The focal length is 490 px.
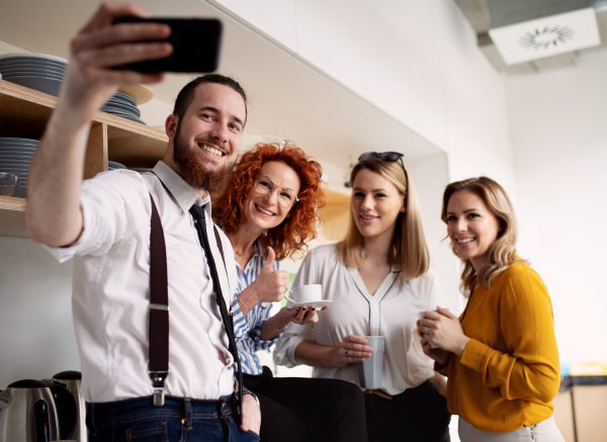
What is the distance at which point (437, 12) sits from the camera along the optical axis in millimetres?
3570

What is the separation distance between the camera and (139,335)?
85 cm

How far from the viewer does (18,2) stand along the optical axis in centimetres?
138

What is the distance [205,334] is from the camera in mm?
956

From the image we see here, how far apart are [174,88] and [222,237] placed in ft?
3.20

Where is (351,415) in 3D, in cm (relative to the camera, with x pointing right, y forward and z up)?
(14, 141, -56)

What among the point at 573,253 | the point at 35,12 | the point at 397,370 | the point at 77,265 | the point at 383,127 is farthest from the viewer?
the point at 573,253

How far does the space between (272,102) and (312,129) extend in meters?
0.48

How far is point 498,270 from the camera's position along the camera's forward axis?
5.11 feet

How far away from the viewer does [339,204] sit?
3012 mm

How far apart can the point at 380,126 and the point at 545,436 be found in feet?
6.22

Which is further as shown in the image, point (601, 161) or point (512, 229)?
point (601, 161)

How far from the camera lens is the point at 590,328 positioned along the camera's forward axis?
4.42m

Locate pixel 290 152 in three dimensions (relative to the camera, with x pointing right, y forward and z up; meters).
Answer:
(-0.05, 1.89, 0.27)

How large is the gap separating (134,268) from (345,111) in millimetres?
1898

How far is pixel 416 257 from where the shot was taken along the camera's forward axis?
6.28 feet

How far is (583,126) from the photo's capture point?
479 cm

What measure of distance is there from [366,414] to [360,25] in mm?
1883

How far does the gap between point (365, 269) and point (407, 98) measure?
56.1 inches

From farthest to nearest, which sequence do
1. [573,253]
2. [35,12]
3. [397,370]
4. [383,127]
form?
1. [573,253]
2. [383,127]
3. [397,370]
4. [35,12]

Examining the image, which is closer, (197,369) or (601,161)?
(197,369)

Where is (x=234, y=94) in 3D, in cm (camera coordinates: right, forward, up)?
(-17, 118, 31)

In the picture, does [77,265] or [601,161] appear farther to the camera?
[601,161]
